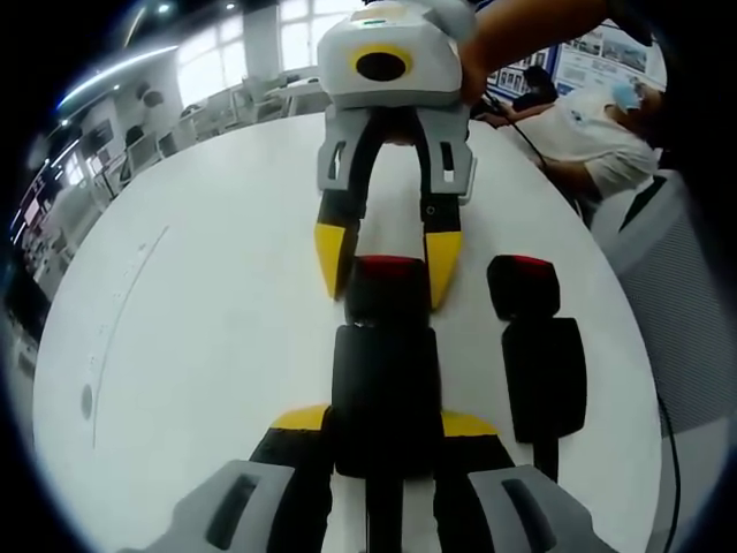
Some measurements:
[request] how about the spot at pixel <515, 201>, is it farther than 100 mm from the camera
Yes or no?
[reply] Yes
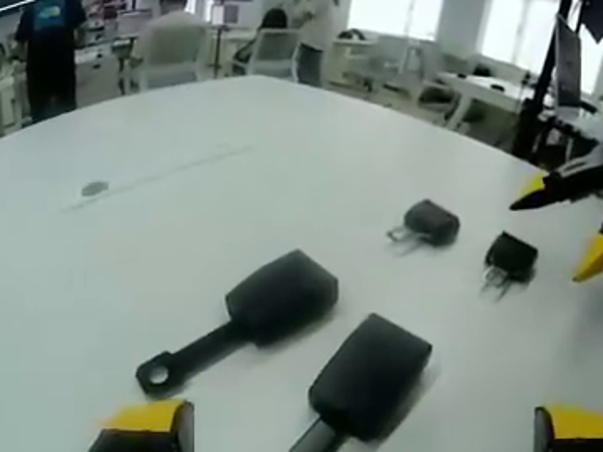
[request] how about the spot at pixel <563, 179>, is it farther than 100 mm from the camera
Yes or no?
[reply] Yes
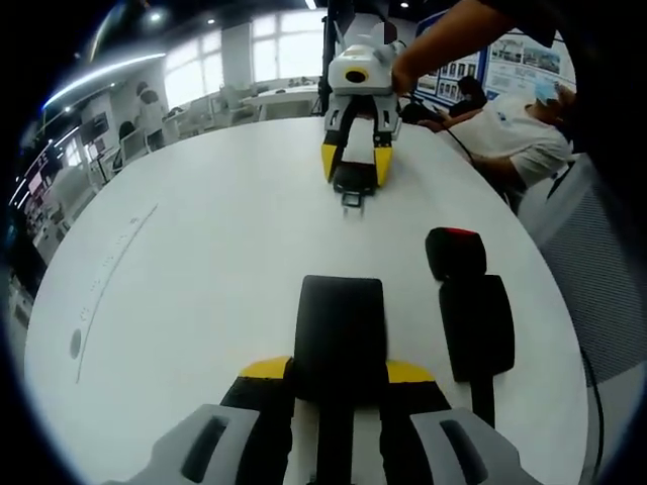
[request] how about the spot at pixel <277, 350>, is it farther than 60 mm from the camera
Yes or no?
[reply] Yes
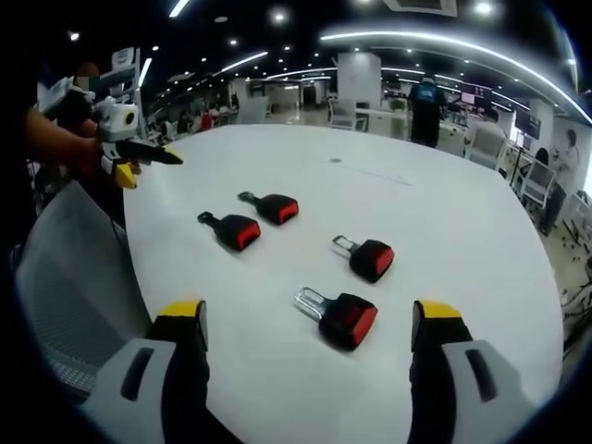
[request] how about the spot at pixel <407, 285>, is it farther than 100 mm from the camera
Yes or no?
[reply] Yes
